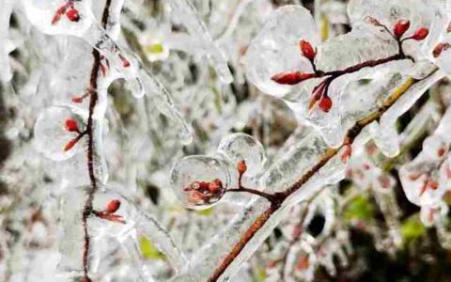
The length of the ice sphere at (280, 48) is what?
2.0cm
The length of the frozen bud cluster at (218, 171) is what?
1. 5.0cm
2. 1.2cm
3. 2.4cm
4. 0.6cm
3. 2.4cm
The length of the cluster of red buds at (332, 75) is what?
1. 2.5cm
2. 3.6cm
2. 3.6cm
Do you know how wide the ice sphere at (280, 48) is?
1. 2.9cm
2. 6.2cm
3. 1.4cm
3. 1.4cm
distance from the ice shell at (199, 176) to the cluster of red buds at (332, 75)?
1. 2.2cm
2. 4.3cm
2. 4.3cm
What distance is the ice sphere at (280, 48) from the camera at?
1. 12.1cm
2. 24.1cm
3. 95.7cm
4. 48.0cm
2. 24.1cm
